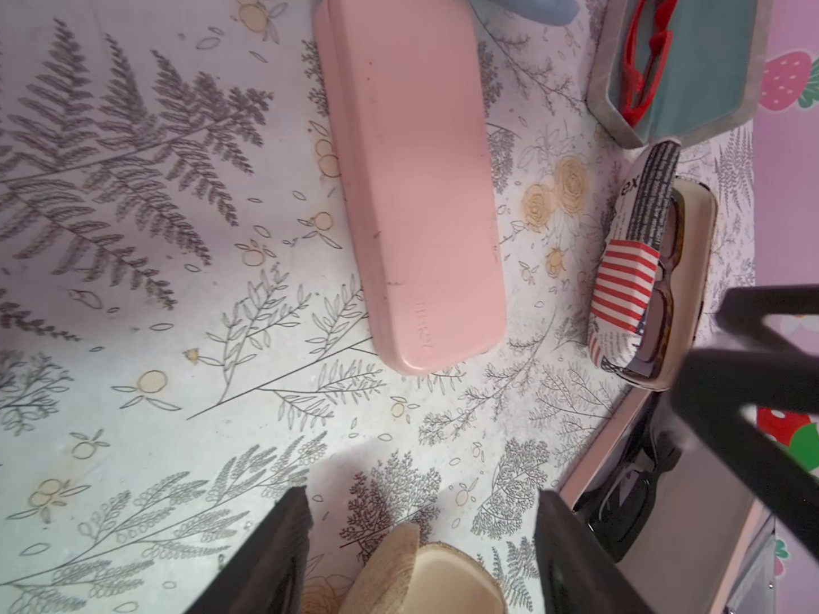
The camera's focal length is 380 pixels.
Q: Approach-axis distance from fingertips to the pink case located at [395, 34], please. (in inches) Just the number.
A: 4.8
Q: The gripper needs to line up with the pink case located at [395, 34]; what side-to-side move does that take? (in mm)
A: left: 16
